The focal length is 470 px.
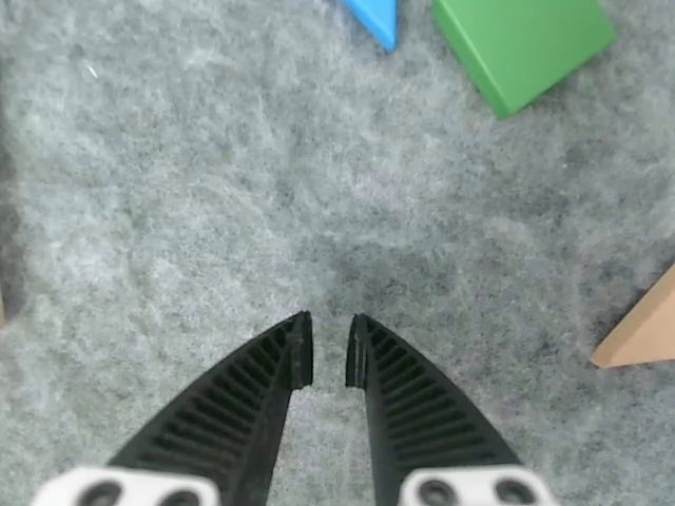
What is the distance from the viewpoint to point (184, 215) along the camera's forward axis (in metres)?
0.131

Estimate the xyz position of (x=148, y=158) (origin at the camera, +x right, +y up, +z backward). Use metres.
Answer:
(-0.054, 0.026, -0.128)

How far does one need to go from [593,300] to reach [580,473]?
0.056 meters

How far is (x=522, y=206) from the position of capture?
0.448ft

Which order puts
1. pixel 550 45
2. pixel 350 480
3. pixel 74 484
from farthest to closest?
1. pixel 350 480
2. pixel 550 45
3. pixel 74 484

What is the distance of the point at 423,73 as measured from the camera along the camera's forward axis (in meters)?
0.130

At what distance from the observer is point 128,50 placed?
0.407 feet

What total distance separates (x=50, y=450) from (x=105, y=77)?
10.6cm

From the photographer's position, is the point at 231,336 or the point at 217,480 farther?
the point at 231,336

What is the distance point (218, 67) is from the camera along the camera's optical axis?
126mm

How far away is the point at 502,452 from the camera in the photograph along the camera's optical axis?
0.084m

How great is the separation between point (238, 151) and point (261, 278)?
36mm

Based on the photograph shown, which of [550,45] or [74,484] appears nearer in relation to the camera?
[74,484]

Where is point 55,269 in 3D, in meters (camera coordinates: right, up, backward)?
(-0.080, -0.004, -0.131)

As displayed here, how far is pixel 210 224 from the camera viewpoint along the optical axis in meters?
0.132

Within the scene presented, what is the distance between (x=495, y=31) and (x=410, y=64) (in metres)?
0.022

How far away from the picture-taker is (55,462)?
13.8 cm

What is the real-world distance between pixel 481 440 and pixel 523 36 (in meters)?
0.097

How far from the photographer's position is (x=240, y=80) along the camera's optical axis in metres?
0.126

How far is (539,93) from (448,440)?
9.0cm

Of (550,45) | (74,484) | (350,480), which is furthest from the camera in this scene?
(350,480)

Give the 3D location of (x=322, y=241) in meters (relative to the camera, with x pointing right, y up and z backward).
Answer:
(-0.007, 0.003, -0.134)

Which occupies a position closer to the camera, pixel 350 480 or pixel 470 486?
pixel 470 486
